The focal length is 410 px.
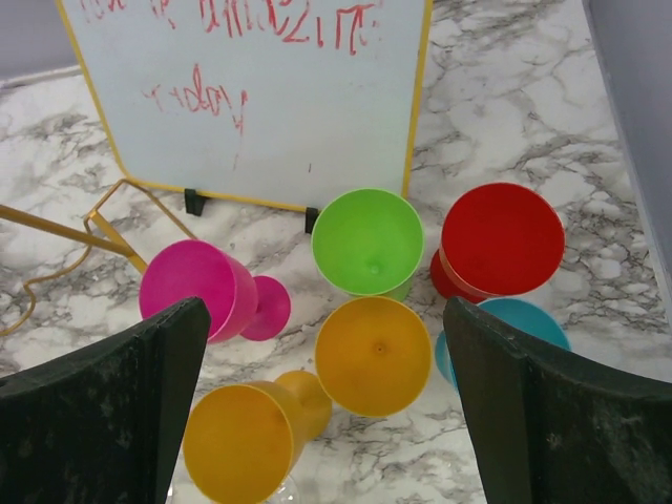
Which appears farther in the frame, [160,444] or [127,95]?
[127,95]

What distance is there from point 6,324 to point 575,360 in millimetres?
653

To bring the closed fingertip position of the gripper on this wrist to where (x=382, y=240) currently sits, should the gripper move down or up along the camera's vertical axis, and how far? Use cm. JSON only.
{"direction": "up", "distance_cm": 3.2}

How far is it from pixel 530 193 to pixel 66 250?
552 mm

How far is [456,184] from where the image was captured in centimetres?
47.5

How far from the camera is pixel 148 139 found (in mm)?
461

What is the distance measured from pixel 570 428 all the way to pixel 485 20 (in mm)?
572

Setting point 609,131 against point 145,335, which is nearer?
point 145,335

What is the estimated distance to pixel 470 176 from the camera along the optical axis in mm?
475

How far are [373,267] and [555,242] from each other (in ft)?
0.568

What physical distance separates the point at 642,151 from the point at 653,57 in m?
0.101

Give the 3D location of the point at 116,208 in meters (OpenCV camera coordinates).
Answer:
(-0.293, -0.061, 0.536)

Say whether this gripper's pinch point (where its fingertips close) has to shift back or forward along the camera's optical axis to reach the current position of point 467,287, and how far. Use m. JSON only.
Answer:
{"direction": "forward", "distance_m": 0.147}

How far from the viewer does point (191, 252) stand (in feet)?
1.126

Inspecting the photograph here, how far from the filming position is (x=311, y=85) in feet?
1.232

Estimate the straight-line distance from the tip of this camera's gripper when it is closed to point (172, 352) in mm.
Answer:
53

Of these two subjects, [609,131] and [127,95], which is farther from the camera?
[609,131]

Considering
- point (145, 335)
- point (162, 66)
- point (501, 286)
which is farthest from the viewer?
point (162, 66)

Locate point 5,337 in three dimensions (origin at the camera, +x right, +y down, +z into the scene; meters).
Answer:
(-0.428, 0.106, 0.521)

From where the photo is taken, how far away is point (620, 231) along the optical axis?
43.9 cm

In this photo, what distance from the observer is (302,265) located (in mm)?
482

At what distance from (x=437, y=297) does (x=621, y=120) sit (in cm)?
30.0

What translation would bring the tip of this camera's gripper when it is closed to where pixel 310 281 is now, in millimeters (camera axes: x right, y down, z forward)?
(-28, 12, 328)

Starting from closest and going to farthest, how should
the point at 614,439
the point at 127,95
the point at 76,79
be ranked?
the point at 614,439 → the point at 127,95 → the point at 76,79

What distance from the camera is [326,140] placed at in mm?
408

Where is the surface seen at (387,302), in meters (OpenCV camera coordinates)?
(0.036, 0.035, 0.303)

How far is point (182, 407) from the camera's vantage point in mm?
125
